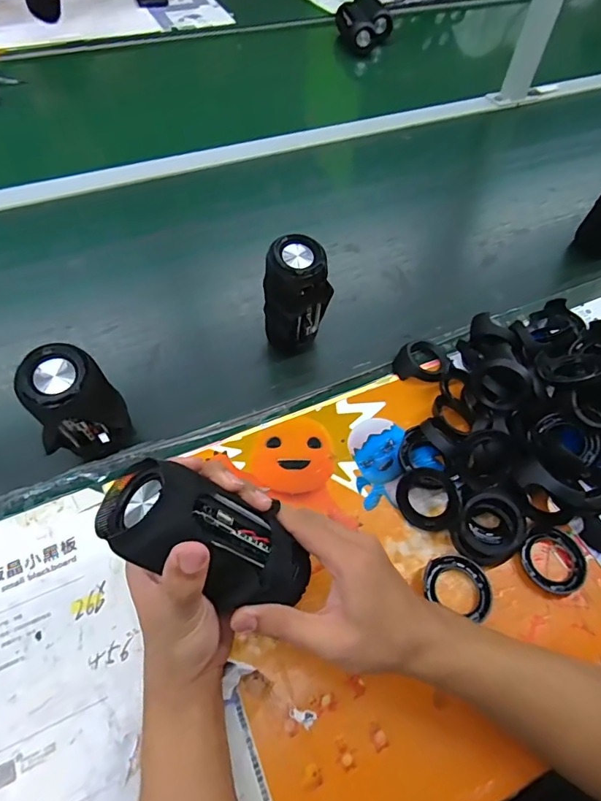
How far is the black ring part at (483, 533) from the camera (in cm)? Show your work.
Edges: (488, 489), (488, 567)
Physical span ≈ 7.5 cm
Apparent span = 567 − 489 = 78 px
Focal length ≈ 460 px
Distance = focal length × physical span ÷ apparent span = 460 × 7.5 ÷ 78 = 44.2 cm
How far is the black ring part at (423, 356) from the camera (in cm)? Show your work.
Edges: (391, 365), (451, 364)
Physical span ≈ 7.4 cm
Apparent span = √((451 − 391)² + (365 − 364)²) = 60 px
Distance = focal length × physical span ÷ apparent span = 460 × 7.4 ÷ 60 = 56.7 cm
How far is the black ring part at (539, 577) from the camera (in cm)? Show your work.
Edges: (553, 527), (554, 596)
Physical span ≈ 6.6 cm
Apparent span = √((554 − 553)² + (596 − 527)²) = 69 px
Distance = focal length × physical span ÷ apparent span = 460 × 6.6 ÷ 69 = 44.0 cm
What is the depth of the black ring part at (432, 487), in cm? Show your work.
Edges: (395, 499), (460, 500)
Physical span ≈ 6.4 cm
Apparent span = √((460 − 395)² + (500 − 499)²) = 65 px
Distance = focal length × physical span ÷ apparent span = 460 × 6.4 ÷ 65 = 45.3 cm
